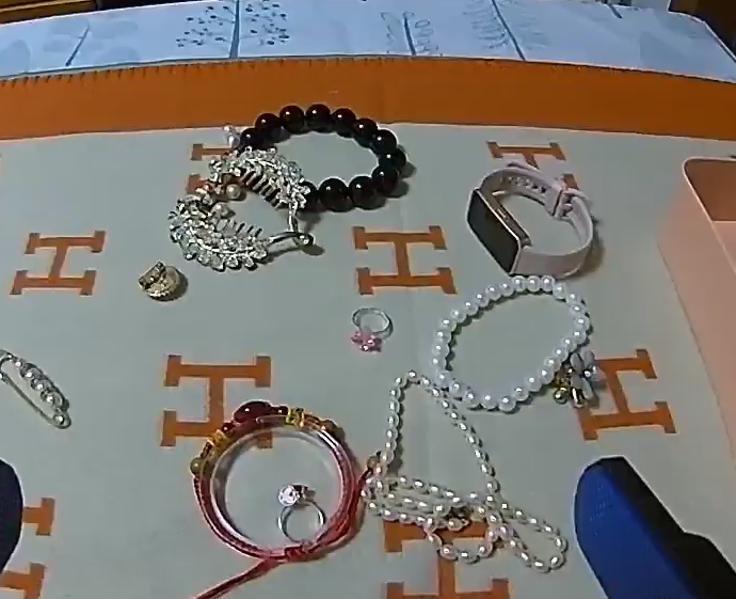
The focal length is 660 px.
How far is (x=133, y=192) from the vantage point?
0.343 m

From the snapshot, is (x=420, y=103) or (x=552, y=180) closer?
(x=552, y=180)

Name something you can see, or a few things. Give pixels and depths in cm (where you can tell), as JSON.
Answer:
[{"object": "pearl bracelet", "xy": [515, 345]}, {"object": "pearl necklace", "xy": [458, 492]}, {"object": "long pearl pin", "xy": [27, 388], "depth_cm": 26.3}, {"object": "pink watch", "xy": [531, 219]}, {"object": "crystal hair comb", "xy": [237, 214], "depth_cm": 33.6}, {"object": "red cord bangle", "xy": [285, 492]}]

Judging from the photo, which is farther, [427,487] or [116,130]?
[116,130]

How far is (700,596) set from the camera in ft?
0.237

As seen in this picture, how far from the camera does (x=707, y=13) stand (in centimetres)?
85.0

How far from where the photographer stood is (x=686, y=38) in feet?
1.632

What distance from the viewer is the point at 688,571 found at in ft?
0.253

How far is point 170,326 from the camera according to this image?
11.34 inches

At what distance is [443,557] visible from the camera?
0.229 meters

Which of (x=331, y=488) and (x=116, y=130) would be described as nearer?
(x=331, y=488)

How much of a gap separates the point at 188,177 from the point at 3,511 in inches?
11.06

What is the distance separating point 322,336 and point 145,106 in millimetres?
215

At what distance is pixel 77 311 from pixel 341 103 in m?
0.208

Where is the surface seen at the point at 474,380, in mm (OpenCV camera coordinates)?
(46, 35, 278)

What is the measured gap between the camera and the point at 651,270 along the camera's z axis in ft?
1.060

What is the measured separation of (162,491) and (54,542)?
0.048 metres

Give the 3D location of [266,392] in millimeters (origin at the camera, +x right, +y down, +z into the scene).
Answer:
(-42, 39, 270)
